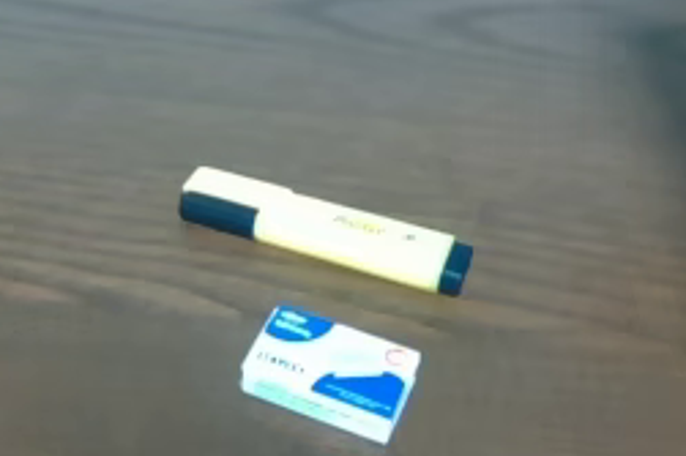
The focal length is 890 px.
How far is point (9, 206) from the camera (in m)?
0.366
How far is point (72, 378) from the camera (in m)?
0.301
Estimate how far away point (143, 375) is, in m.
0.302
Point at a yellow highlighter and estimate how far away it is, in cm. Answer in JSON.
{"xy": [230, 203], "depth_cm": 35.0}
